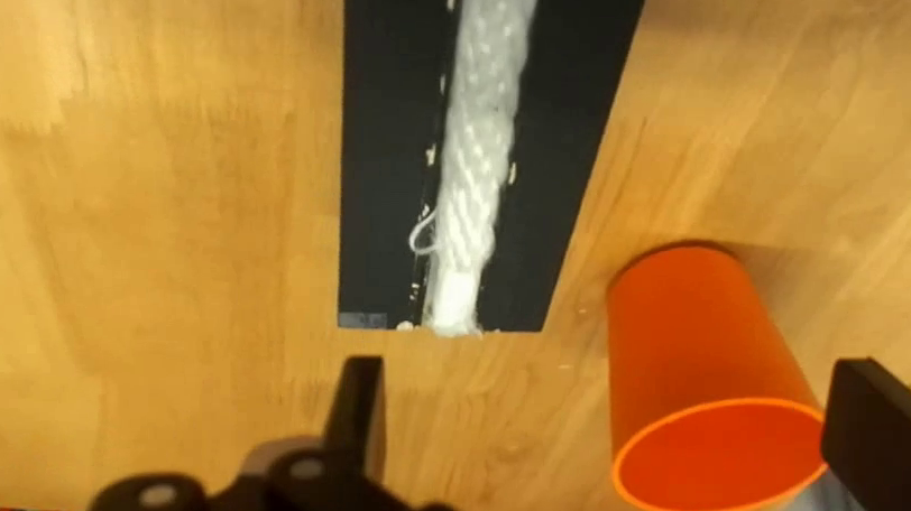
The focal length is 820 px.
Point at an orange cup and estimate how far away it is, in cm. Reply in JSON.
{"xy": [709, 395], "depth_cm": 26.2}
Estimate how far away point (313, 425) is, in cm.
41.4
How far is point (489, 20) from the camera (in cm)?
18.9
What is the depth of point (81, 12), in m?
0.245
